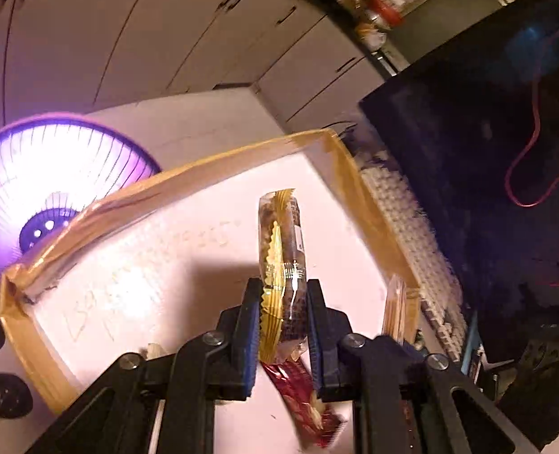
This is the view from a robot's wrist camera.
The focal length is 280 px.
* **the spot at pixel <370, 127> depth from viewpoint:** 40.7 centimetres.
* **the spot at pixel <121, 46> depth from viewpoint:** 64.0 centimetres.
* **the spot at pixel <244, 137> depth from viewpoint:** 141.3 centimetres.
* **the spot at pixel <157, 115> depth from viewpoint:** 106.5 centimetres.
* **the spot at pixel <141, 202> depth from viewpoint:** 12.4 centimetres.
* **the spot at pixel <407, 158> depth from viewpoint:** 40.3 centimetres.
